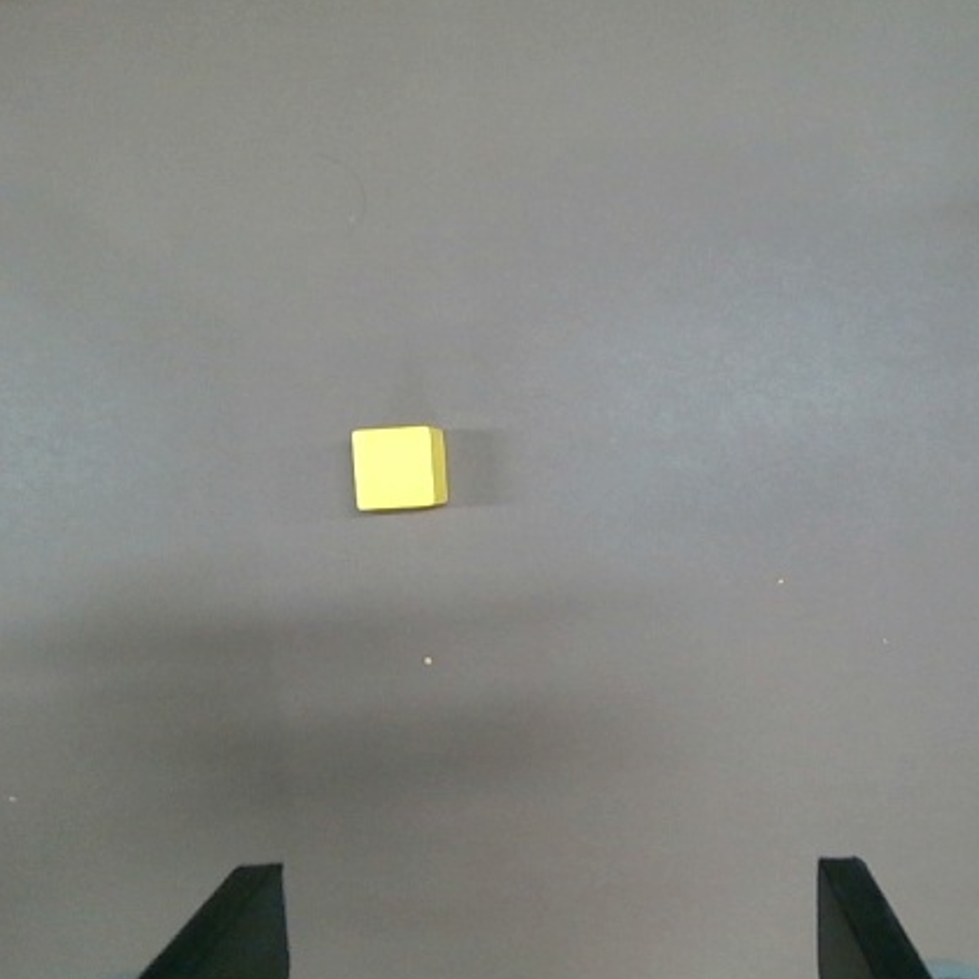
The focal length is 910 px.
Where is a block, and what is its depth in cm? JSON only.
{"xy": [397, 462], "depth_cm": 56.0}
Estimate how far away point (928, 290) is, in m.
0.593
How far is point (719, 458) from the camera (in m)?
0.605
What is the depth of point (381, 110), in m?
0.590
